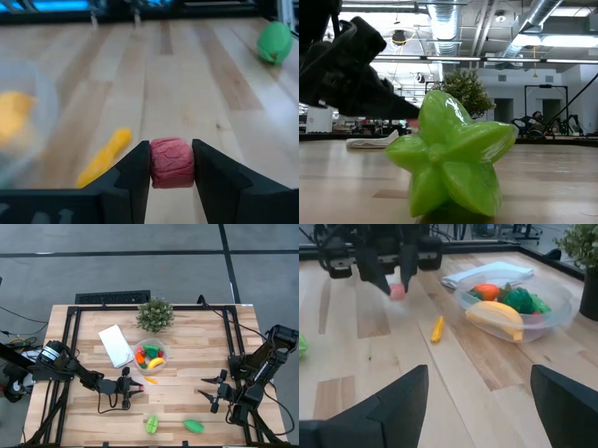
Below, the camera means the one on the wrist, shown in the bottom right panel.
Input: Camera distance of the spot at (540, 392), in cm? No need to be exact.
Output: About 10 cm from the camera.
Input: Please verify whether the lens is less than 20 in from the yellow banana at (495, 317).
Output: yes
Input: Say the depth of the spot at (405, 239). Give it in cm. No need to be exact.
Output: 38 cm or so.
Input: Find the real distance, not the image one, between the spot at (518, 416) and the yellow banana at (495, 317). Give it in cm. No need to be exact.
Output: They're about 14 cm apart.
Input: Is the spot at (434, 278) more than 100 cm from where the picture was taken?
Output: no
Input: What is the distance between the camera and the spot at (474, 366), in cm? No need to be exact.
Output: 29 cm or so.
